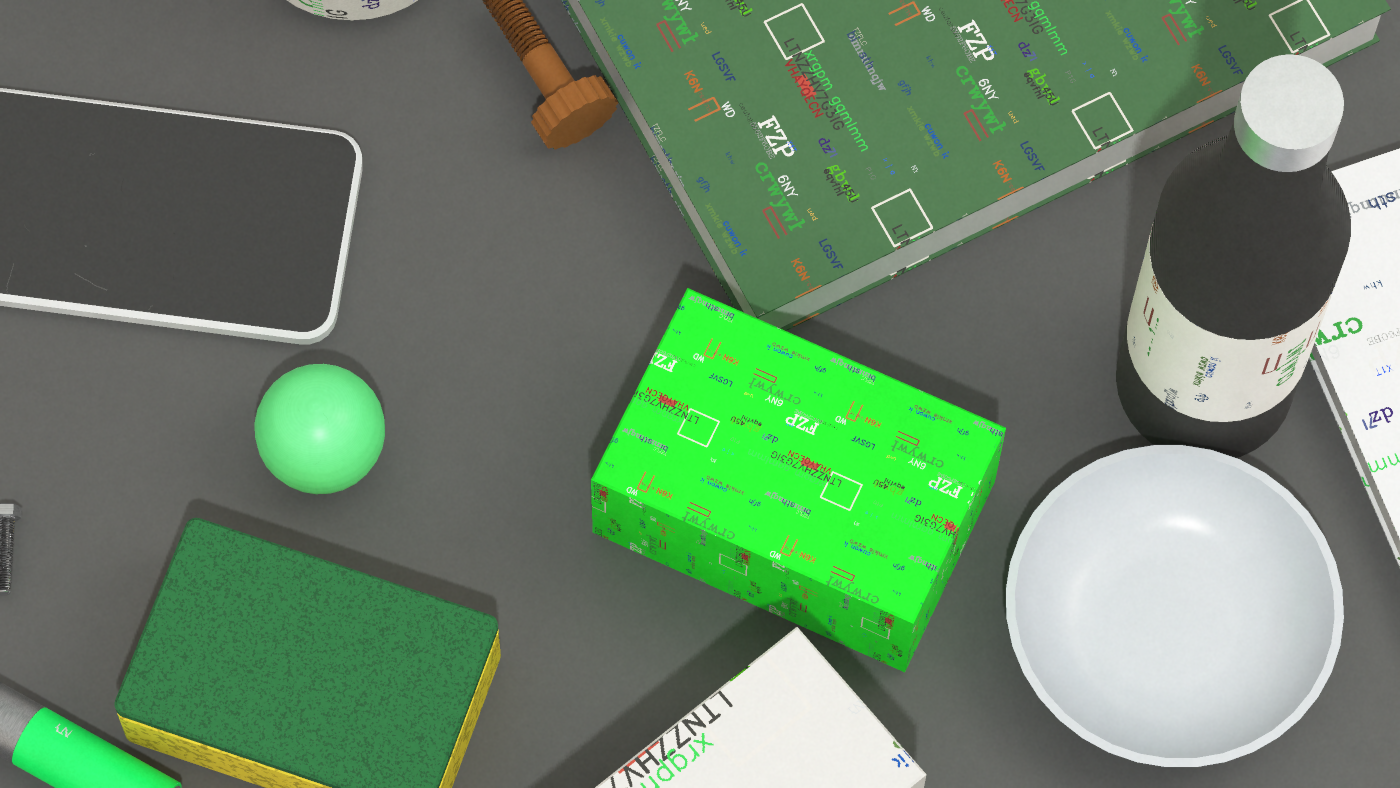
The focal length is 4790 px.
Q: Need depth of the box located at (795, 479) from the camera. (in cm) Return JSON.
A: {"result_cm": 153}
Q: How far off is the bolt located at (6, 543) from whoever took this picture? (in cm) Return JSON.
A: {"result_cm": 158}
Q: Depth estimate for the ball located at (319, 428), please. (in cm) Return JSON.
A: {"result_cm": 155}
Q: Camera-to-pixel (1187, 591) range? (in cm) Return JSON.
A: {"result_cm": 158}
Q: I'd like to know the distance between the ball located at (319, 428) and the bolt located at (6, 543). (in cm) Return JSON.
A: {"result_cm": 11}
Q: does pixel (162, 561) exceed 60 cm in distance from the camera
Return JSON.
A: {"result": true}
